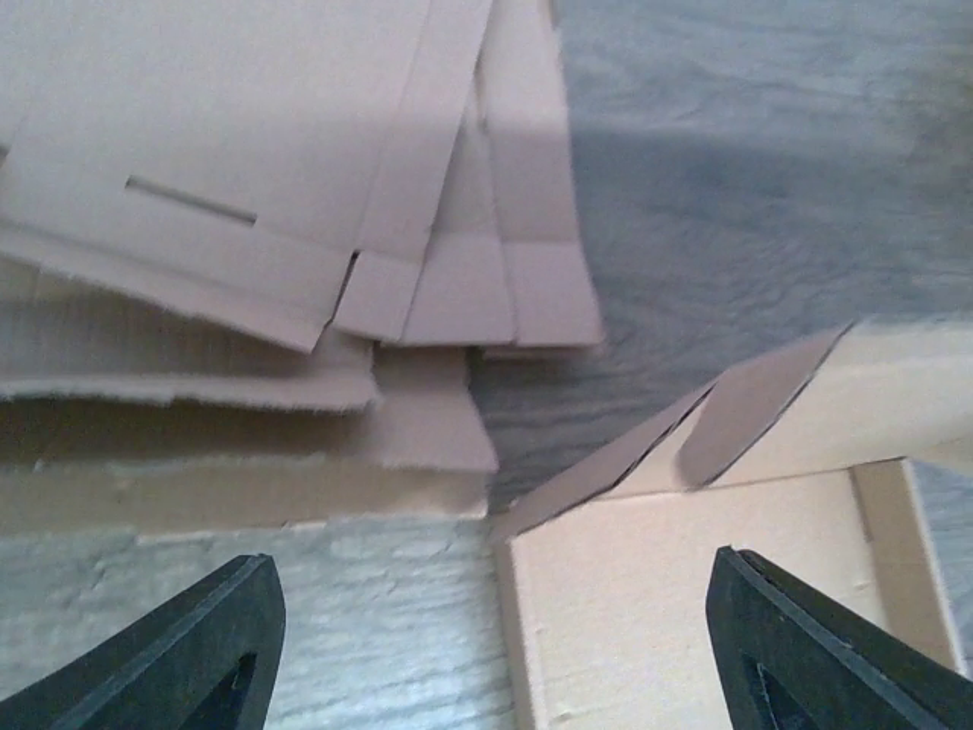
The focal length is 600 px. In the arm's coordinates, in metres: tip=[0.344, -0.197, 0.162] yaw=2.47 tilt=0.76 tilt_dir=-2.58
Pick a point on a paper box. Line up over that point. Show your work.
Paper box: pixel (602, 593)
Going straight down, the gripper lands at: (383, 559)
Offset right in the image ≈ 0.094 m
Offset up in the image ≈ -0.016 m
Image right, in the arm's axes = (cos(yaw), sin(yaw)) = (cos(2.47), sin(2.47)) = (-0.783, 0.622)
Image up, in the arm's axes = (-sin(yaw), cos(yaw)) = (-0.622, -0.783)
Move = offset right * image right + offset up * image up = 0.094 * (-0.783, 0.622) + (-0.016) * (-0.622, -0.783) = (-0.064, 0.071) m
New position = tip + move = (0.344, -0.197) + (-0.064, 0.071) = (0.280, -0.126) m
Distance to move = sqrt((-0.064)^2 + 0.071^2) = 0.096 m
Lined up already (within 0.02 m)? 0.096 >= 0.02, so no
